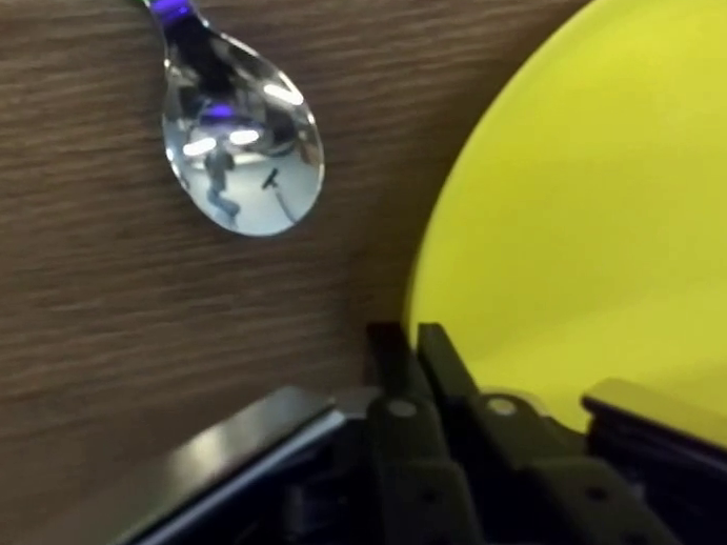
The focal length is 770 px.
Input: Answer this for the image: point <484, 305> closer to the camera than point <607, 508>? Answer yes or no.
Output: no
Input: How far into the scene is point <152, 195>, counting from the camera, in centimetres?
Output: 16.5 centimetres
Input: Figure out whether point <349, 360> or point <5, 219> is nearer the camera.
Output: point <5, 219>
Input: Let me know whether point <491, 173> is farther from the camera than 20 centimetres. Answer yes or no.
Output: no
Input: If you stretched a string from point <484, 305> straight to point <491, 173>, how long would it be, in centimetres?
Output: 2.9 centimetres
Input: Tell me how far into the scene point <552, 276> sits, measured from the camera. Report lengths in centimetres.
Output: 17.6 centimetres
Input: Next, the distance between point <152, 195> and point <5, 219>. Report lengths in centimetres.
Output: 3.2 centimetres
